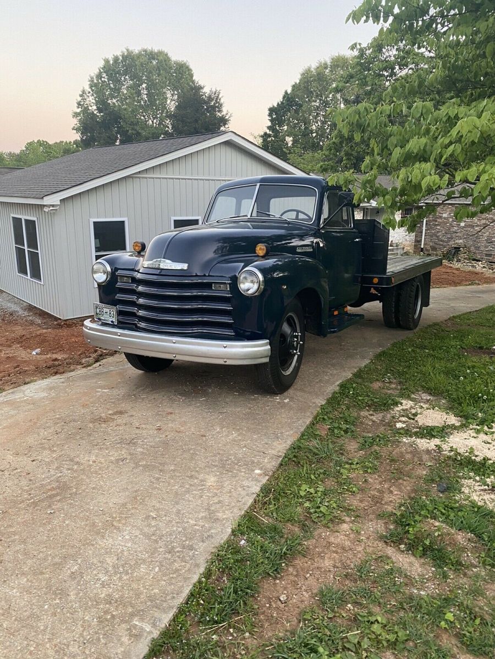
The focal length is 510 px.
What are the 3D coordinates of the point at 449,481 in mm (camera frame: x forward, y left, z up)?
(3836, -1504, -1139)

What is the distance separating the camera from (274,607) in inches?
105

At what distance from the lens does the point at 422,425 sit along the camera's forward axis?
4.87m

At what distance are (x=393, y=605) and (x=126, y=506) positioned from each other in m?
1.81

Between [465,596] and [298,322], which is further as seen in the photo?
[298,322]

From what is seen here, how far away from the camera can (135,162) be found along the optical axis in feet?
36.1

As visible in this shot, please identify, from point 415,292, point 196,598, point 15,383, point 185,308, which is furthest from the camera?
point 415,292

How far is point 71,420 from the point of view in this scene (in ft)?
16.4

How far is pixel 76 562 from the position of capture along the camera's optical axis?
2.96m

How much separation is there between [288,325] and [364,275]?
2.44 m

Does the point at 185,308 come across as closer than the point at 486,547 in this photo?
No

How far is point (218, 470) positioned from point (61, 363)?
4.41 metres

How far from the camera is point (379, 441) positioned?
454 centimetres

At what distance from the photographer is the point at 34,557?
301 cm

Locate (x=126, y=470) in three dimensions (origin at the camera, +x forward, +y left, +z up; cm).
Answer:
(399, 94, -109)

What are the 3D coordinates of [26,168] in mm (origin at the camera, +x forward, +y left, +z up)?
(19297, 8287, 6037)

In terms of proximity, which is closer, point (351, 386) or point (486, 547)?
point (486, 547)

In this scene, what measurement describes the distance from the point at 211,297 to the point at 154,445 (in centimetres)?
145

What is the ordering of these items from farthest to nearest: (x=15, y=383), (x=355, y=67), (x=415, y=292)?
(x=355, y=67) > (x=415, y=292) > (x=15, y=383)

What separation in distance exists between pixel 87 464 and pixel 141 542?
116cm

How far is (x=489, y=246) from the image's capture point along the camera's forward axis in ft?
69.8

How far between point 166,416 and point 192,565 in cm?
216

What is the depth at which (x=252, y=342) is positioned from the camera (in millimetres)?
4660
